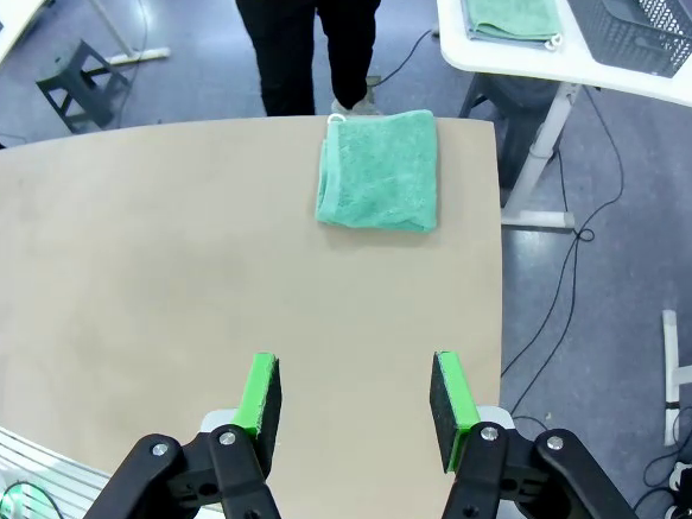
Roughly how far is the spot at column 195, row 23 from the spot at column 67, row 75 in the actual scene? The estimated distance from the spot at column 67, row 75 to the spot at column 195, row 23 is 85.4 centimetres.
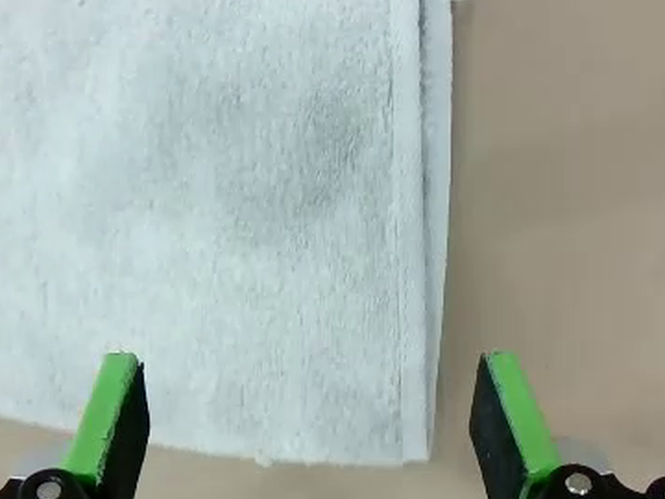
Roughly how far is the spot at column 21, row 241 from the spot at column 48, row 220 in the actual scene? The estimated distance from the spot at column 48, row 220 to the spot at column 21, row 241 is 1.5 centimetres.
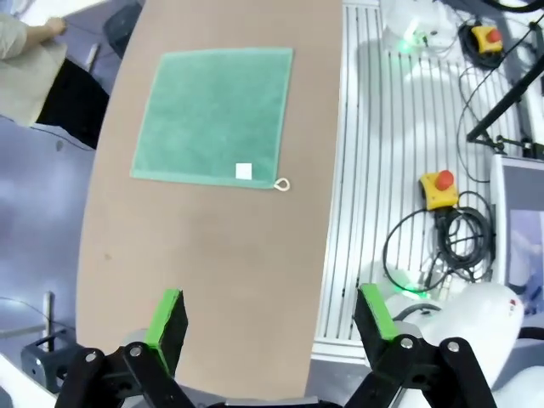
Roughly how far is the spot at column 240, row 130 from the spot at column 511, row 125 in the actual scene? The estimated distance from the spot at column 511, row 125 to the spot at column 240, row 130 is 74.9 centimetres.
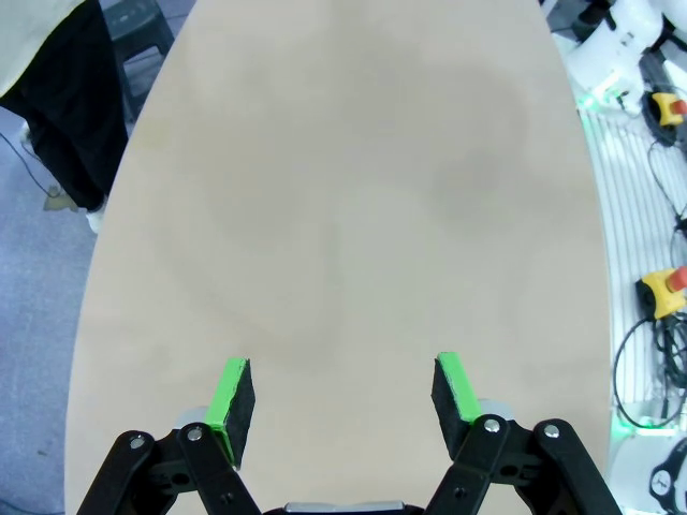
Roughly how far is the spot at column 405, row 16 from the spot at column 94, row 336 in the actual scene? The estimated distance from the spot at column 94, row 336 to the spot at column 405, row 16 is 58.9 centimetres.
